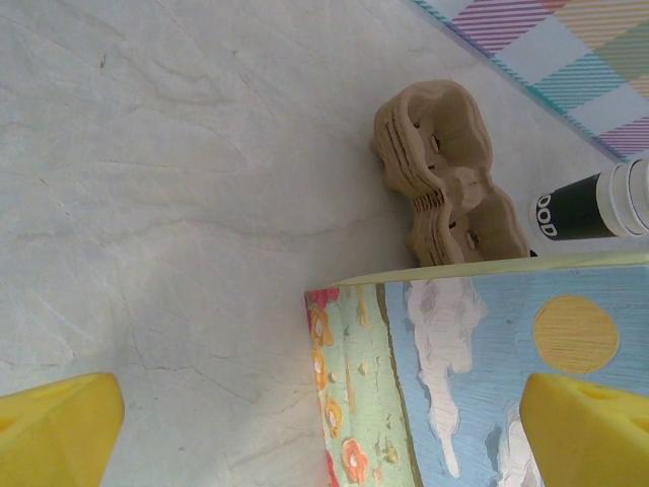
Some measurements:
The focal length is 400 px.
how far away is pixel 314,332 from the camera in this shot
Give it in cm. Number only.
35.6
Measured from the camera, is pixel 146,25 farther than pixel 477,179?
Nope.
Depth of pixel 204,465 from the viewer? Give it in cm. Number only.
30.4
